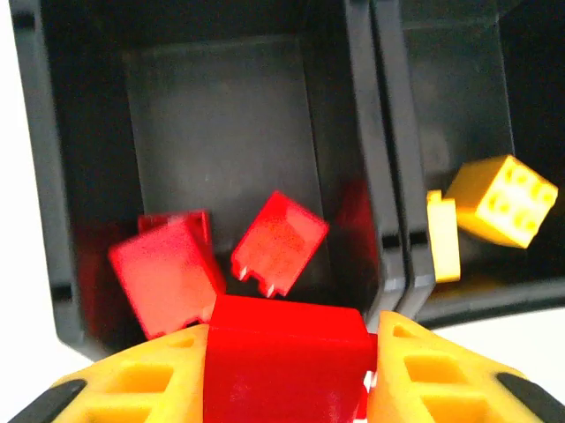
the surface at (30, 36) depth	11 cm
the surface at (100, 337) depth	12 cm
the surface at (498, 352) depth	21 cm
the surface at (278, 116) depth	19 cm
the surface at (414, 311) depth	14 cm
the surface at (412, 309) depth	14 cm
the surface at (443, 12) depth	19 cm
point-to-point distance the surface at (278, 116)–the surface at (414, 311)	12 cm
